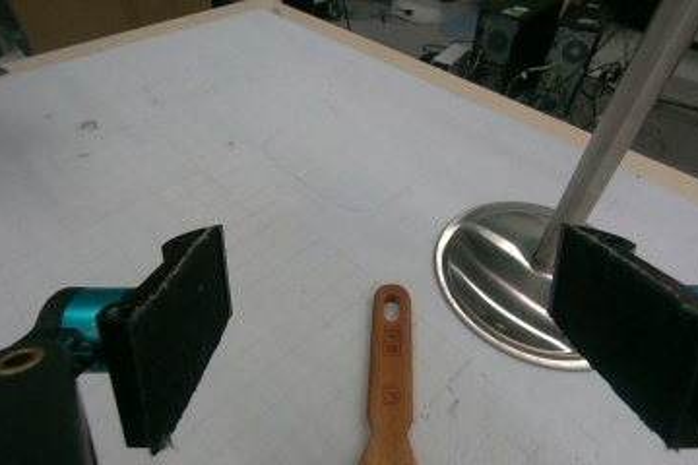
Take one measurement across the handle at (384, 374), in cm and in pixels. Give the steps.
Physical size ≈ 2.4 cm
Endpoints: (369, 374), (412, 374)
Apparent size = 412 - 369 = 43 px
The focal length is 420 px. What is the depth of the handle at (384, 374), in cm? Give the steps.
Depth = focal length × physical size / apparent size = 420 × 2.4 / 43 = 23.4 cm
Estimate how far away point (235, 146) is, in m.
0.409
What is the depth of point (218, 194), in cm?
35.8
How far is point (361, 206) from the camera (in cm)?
34.8
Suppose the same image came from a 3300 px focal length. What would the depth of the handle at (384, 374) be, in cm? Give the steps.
Depth = focal length × physical size / apparent size = 3300 × 2.4 / 43 = 184.2 cm
